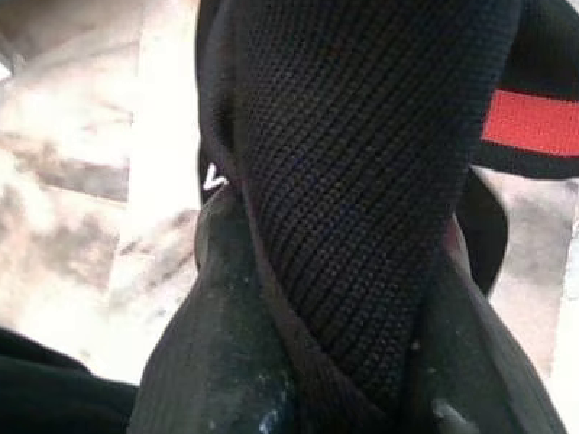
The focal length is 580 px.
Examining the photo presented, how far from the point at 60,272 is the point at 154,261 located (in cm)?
16.0

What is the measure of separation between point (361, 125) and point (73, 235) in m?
0.940

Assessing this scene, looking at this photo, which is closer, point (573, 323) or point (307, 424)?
point (307, 424)

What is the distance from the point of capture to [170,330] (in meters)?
0.066

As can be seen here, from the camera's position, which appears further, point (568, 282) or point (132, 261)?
point (132, 261)

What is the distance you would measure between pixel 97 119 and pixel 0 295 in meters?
0.338

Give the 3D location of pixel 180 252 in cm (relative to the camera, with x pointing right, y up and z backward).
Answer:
(-16.3, -5.3, -86.8)

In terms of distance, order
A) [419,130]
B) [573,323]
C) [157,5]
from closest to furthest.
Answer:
[419,130], [573,323], [157,5]

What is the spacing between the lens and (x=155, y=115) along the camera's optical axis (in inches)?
38.84

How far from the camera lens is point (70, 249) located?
916 millimetres

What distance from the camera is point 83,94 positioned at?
41.33 inches

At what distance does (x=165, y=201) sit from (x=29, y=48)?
50.9 centimetres

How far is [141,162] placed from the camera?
37.46 inches

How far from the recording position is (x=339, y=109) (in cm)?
5.7

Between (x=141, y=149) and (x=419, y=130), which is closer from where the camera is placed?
(x=419, y=130)

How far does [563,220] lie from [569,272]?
6.9cm

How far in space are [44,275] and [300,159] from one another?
0.939 m

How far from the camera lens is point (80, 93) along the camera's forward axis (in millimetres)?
1052

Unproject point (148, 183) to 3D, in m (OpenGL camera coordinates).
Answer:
(-0.228, 0.055, -0.931)

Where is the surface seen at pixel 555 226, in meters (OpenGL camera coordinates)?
(0.339, -0.012, -0.750)

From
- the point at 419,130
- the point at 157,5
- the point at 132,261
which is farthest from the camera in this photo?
the point at 157,5

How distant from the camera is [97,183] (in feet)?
3.138

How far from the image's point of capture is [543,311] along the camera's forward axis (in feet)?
2.340
